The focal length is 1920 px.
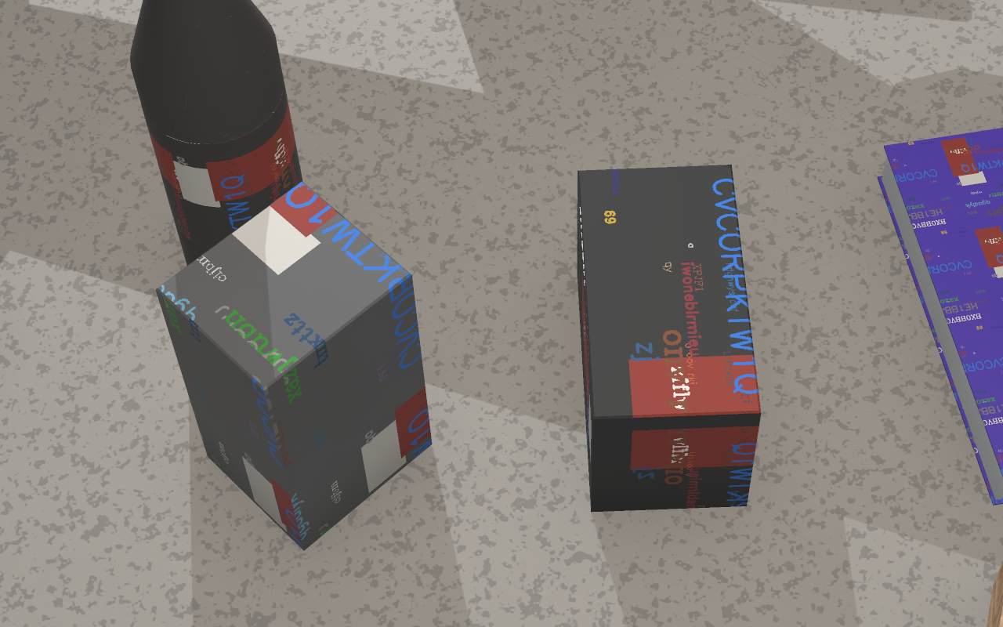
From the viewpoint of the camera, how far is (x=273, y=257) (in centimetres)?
73.5

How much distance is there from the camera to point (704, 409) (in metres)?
0.75

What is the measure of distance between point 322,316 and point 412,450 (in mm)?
123

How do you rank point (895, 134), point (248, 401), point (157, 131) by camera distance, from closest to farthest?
1. point (248, 401)
2. point (157, 131)
3. point (895, 134)

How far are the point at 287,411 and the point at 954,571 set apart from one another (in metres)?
0.28

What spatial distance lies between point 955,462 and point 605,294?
0.566 feet

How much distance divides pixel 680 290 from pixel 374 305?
13.5 cm

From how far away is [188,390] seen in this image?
787 mm

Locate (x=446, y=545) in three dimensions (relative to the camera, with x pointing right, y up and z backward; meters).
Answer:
(-0.023, -0.098, -0.806)

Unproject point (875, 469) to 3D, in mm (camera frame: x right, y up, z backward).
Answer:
(160, -67, -820)

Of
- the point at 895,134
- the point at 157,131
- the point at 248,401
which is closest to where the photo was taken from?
the point at 248,401

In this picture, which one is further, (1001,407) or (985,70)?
(985,70)

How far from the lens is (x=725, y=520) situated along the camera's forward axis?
809 millimetres

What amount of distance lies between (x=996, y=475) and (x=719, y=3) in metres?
0.30

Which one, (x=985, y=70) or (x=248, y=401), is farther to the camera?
(x=985, y=70)

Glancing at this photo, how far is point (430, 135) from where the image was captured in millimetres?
933

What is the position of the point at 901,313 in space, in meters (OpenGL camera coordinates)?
(0.180, 0.000, -0.866)

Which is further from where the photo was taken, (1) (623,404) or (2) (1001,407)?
(2) (1001,407)

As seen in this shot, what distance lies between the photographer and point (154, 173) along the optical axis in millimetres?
925

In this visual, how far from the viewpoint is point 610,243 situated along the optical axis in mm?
797

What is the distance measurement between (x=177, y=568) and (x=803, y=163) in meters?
0.35

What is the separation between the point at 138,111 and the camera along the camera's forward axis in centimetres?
94.7

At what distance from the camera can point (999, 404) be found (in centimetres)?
80.9
